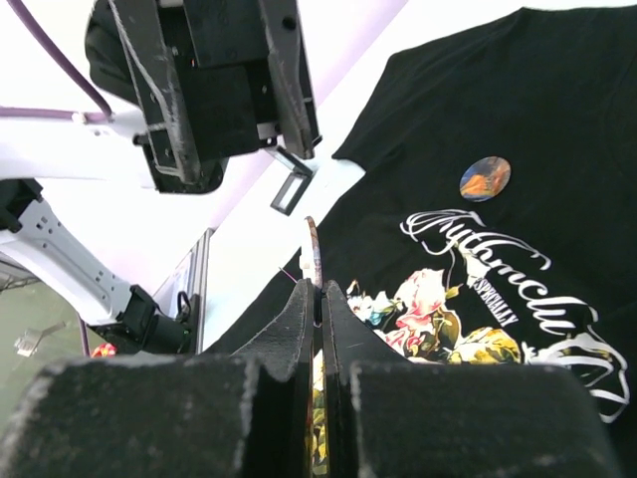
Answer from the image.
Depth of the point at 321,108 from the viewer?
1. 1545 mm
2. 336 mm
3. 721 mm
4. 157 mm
3
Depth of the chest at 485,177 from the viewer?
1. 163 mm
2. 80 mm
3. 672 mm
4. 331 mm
4
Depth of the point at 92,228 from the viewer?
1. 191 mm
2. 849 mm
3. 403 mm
2
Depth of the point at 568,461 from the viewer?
29 mm
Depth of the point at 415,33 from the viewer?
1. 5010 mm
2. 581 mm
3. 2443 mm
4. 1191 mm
2
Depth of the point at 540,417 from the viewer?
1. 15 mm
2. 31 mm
2
